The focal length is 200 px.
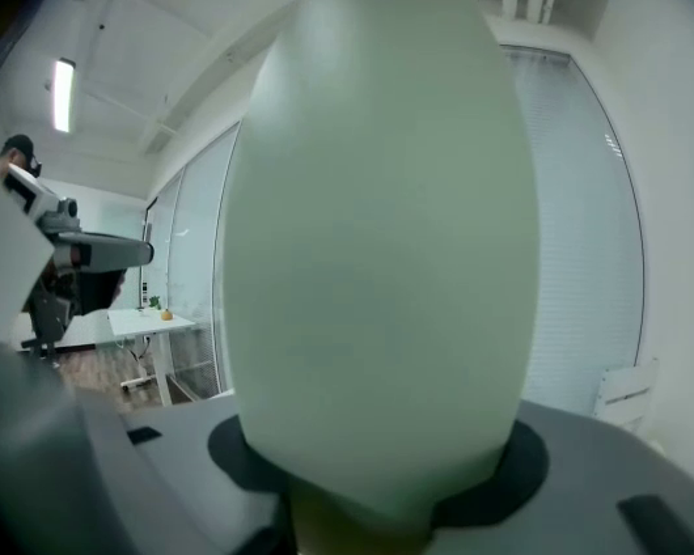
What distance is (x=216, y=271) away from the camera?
123.1 centimetres

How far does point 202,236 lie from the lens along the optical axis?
1.365 meters

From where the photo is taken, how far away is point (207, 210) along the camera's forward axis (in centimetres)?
135.4

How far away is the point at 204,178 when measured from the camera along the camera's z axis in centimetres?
144.5

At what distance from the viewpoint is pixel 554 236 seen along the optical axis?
44.6 centimetres

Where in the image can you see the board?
(383, 236)

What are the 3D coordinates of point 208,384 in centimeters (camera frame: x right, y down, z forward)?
(-112.8, 83.5, 133.7)

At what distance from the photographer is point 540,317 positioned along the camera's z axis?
0.466m

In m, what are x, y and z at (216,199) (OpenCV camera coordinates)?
(-0.960, -0.561, 1.293)

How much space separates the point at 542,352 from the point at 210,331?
1.839m

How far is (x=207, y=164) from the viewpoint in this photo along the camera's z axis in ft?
4.796

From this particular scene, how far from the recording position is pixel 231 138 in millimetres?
1313

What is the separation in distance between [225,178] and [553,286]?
74.83 inches
